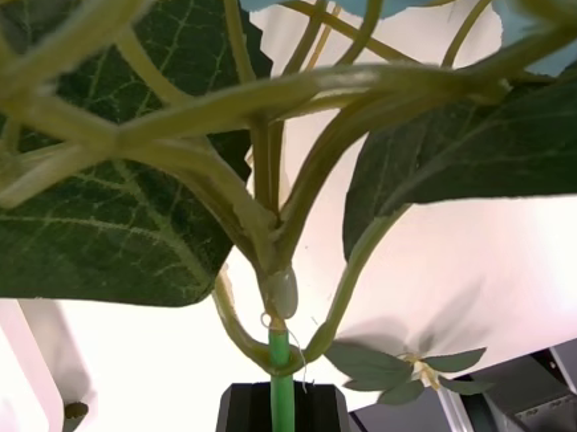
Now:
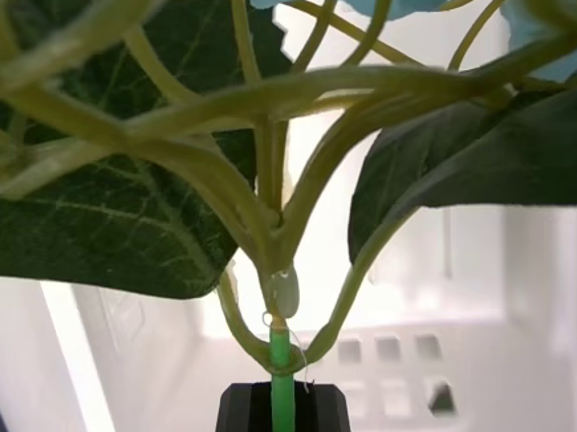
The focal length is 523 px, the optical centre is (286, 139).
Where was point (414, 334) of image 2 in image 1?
out of view
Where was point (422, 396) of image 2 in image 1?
out of view
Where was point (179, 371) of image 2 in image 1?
out of view
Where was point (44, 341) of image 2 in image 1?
out of view
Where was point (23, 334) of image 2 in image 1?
out of view
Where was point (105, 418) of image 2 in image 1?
out of view
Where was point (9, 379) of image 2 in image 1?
out of view
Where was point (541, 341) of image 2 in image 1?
out of view
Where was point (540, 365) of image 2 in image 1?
out of view
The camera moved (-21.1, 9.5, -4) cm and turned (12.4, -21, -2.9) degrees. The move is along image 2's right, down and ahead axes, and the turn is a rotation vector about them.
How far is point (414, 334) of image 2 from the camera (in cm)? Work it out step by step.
Same point in image 1: out of view, so can't triangulate
Depth: about 34.6 cm
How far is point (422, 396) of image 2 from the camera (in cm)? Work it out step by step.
Same point in image 1: out of view, so can't triangulate
Depth: about 29.9 cm
